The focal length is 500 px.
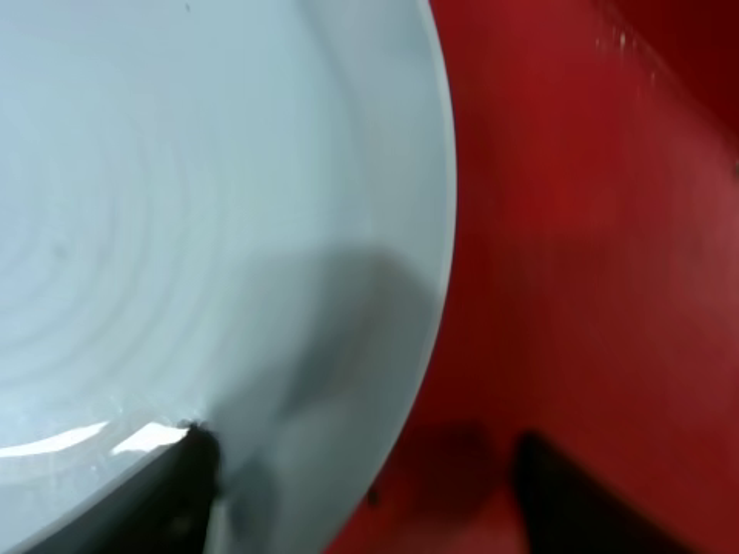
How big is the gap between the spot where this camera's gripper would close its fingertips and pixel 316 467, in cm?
1.0

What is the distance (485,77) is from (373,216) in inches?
1.50

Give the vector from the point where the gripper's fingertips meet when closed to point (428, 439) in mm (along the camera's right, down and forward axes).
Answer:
(14, 0, 9)

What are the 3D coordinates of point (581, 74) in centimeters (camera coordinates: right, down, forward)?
(4.3, -4.1, 10.2)

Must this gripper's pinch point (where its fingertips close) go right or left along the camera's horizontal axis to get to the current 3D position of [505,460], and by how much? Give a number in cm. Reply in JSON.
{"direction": "right", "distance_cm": 3.0}

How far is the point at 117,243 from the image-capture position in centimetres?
9.7

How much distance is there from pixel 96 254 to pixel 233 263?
2.8cm

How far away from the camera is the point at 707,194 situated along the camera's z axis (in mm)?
103

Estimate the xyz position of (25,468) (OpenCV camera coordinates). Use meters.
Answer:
(-0.068, 0.038, 0.097)

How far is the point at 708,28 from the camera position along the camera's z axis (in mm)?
93

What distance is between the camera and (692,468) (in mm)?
105

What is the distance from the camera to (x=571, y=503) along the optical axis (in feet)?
0.217

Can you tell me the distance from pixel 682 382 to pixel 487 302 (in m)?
0.045

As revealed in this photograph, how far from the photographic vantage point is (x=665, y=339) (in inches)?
4.10

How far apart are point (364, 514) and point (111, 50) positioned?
0.343 ft

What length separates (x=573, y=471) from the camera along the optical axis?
0.073 meters

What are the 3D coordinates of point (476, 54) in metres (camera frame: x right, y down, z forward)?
(0.022, -0.045, 0.101)

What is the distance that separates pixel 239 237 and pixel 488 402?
60 mm

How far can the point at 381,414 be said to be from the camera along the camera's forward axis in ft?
0.326

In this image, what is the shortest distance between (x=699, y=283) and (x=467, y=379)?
0.053 m

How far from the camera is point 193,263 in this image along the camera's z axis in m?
0.095
